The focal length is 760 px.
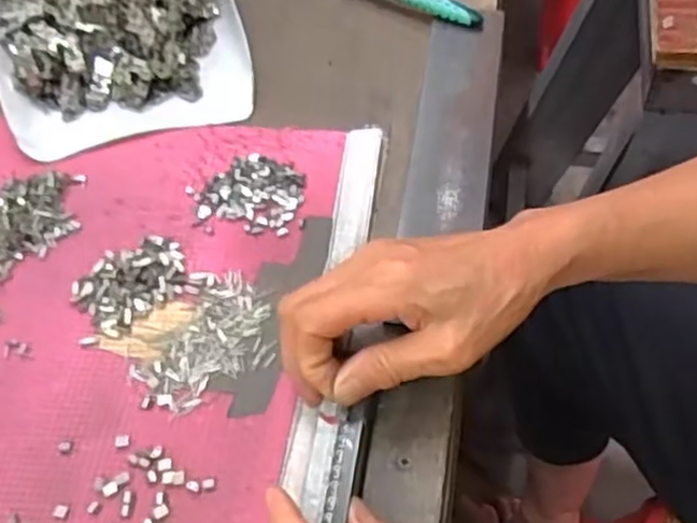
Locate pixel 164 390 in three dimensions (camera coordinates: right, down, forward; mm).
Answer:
(-92, 66, 400)

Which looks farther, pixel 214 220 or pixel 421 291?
pixel 214 220

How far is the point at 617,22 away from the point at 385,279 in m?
0.639

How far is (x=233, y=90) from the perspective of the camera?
514 mm

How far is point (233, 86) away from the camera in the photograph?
1.696 ft

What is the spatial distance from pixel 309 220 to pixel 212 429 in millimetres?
130

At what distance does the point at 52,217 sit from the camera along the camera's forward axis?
1.522ft

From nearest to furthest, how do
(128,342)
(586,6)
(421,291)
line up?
(421,291), (128,342), (586,6)

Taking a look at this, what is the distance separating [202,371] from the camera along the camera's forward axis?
0.404 metres

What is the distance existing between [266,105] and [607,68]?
564 millimetres

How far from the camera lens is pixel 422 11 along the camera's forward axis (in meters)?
0.527

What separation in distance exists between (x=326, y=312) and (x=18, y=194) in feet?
0.779

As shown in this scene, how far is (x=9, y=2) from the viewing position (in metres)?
0.522

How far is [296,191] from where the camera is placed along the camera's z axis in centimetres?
45.3

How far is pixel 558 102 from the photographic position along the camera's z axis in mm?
996

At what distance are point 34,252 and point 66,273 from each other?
0.082 ft

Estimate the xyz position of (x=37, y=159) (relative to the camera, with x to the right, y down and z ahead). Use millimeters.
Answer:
(-189, -62, 494)

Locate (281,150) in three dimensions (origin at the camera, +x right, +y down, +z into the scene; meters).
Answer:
(-0.039, -0.068, 0.472)

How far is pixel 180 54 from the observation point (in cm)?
50.4

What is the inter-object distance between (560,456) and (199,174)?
48.5 centimetres

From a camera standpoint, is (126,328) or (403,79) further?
(403,79)

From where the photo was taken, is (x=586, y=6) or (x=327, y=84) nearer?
(x=327, y=84)

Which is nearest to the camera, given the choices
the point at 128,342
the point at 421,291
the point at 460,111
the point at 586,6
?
the point at 421,291
